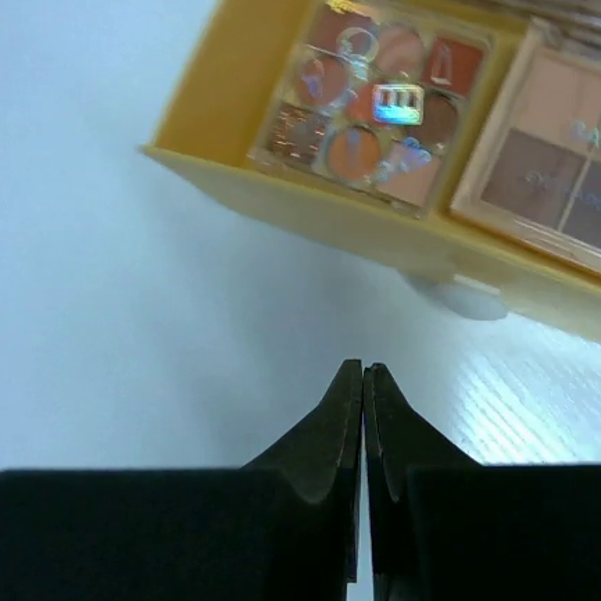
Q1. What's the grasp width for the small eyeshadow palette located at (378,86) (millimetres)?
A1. 65 millimetres

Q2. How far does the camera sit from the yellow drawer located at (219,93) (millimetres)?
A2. 173 millimetres

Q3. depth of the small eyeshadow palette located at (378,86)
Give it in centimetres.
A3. 19.2 centimetres

